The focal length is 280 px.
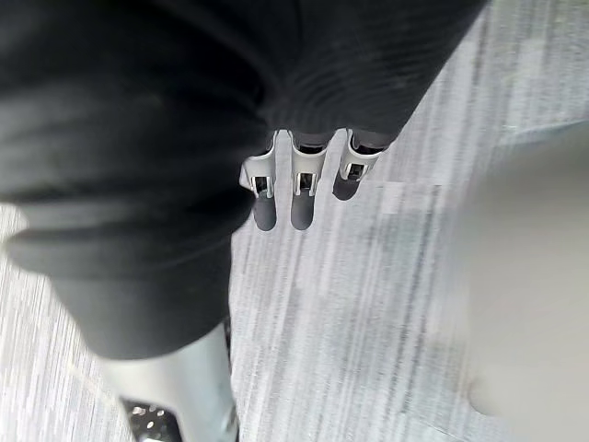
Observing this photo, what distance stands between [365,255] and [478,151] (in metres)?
0.28

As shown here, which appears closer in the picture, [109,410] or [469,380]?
[469,380]

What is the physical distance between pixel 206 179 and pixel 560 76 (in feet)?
2.14

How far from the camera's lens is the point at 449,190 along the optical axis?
20.47 inches

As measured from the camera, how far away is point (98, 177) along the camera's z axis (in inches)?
1.66

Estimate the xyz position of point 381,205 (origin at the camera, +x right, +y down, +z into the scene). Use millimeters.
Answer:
(201, -55, 586)

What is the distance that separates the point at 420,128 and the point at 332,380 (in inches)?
22.14

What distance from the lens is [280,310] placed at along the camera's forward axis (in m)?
0.71

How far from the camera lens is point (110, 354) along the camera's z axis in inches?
2.07

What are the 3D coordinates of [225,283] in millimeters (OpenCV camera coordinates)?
(-14, 12, 65)

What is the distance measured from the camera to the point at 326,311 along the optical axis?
0.64 m

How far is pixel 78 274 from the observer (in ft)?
0.15

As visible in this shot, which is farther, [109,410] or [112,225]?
[109,410]

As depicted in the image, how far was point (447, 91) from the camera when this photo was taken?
1.744 feet

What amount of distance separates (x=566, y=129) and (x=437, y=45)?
22.55 inches

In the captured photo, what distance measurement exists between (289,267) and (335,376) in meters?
0.26

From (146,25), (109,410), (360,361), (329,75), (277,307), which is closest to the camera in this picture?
(146,25)

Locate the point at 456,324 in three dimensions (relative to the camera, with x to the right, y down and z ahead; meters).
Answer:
(0.308, 0.166, 0.502)

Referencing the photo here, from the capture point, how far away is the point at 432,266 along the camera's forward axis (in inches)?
20.79

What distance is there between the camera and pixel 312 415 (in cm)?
64.0

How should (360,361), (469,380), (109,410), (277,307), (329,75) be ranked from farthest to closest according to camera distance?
(109,410), (277,307), (360,361), (469,380), (329,75)

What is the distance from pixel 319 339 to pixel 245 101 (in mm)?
657
